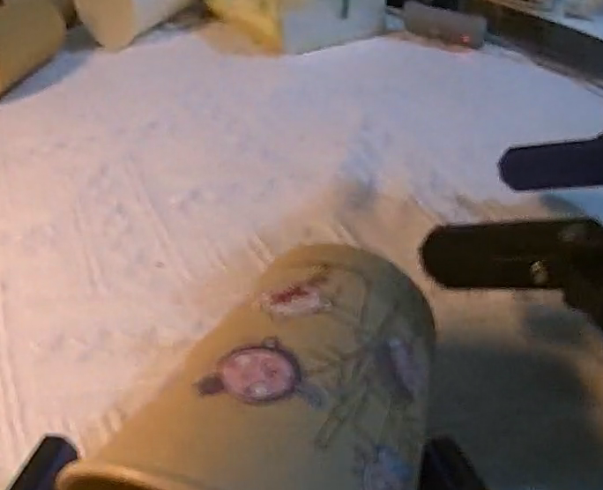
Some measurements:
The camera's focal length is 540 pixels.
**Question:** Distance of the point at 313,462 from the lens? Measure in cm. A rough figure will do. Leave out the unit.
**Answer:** 8

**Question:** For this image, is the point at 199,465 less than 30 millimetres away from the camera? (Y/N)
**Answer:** N

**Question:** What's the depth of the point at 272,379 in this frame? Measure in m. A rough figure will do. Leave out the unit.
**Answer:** 0.09

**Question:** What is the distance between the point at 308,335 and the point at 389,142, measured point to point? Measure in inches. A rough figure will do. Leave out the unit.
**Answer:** 7

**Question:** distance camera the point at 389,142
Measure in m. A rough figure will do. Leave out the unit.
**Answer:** 0.27

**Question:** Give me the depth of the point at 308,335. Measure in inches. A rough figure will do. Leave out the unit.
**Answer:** 4

